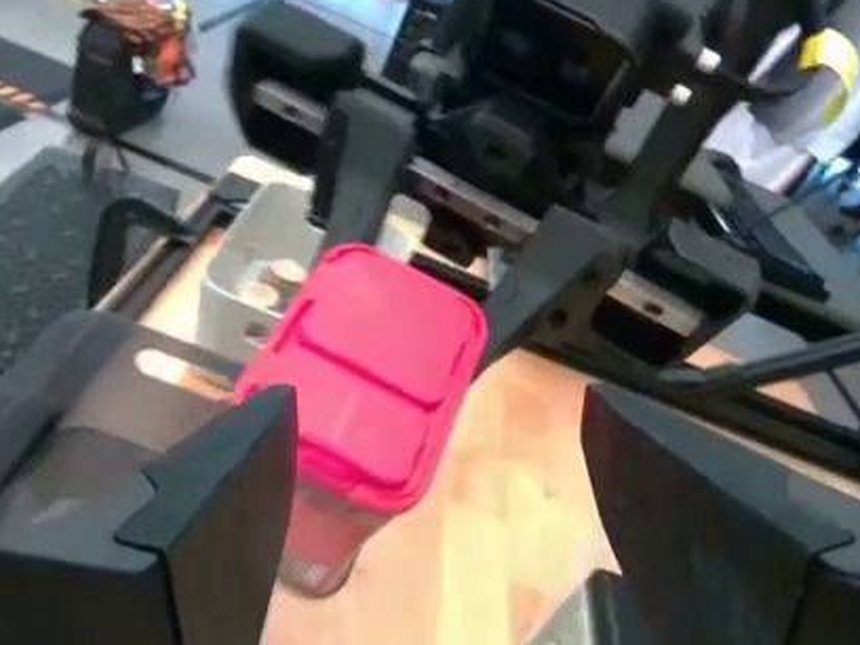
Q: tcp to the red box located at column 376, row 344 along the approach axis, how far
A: about 5.2 cm
